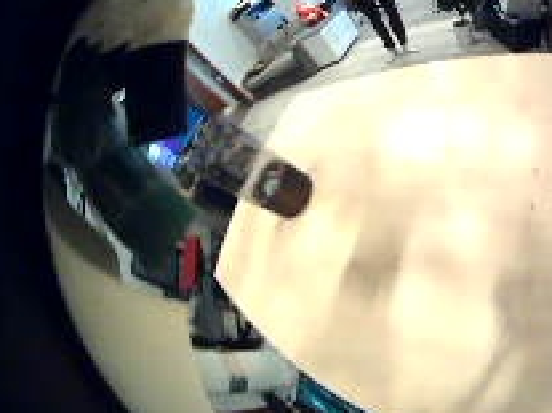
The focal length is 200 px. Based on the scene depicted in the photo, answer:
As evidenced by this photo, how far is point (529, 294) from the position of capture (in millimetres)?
95

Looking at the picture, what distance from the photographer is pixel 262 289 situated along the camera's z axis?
51.7 centimetres

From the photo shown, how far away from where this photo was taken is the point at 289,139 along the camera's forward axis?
2.209 feet

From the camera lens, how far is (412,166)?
283 mm

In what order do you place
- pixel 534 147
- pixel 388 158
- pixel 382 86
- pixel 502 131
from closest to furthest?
pixel 534 147 → pixel 502 131 → pixel 388 158 → pixel 382 86

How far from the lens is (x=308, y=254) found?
0.423 m

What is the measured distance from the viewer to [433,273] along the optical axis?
0.211m

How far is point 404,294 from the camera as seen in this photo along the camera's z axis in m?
0.240

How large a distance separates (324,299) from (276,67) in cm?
345.0

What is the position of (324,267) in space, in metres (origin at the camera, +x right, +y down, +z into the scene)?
(0.081, 0.115, 0.379)

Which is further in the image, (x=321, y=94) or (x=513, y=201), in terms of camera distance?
(x=321, y=94)

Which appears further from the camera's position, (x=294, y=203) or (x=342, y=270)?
(x=294, y=203)

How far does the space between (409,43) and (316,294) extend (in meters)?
2.458

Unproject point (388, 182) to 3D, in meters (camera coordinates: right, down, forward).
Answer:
(0.191, -0.040, 0.317)

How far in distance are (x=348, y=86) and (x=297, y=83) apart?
285.4 centimetres

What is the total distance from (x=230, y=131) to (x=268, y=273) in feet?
1.053

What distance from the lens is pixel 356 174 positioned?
386mm

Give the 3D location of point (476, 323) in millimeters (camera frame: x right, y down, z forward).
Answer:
(209, 167, 146)

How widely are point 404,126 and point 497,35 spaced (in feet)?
5.970

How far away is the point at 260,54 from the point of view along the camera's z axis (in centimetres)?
378.0

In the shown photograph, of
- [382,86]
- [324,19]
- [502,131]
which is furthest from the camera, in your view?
[324,19]

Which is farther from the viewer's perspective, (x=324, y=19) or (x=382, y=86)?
(x=324, y=19)

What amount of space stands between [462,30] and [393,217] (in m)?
1.907
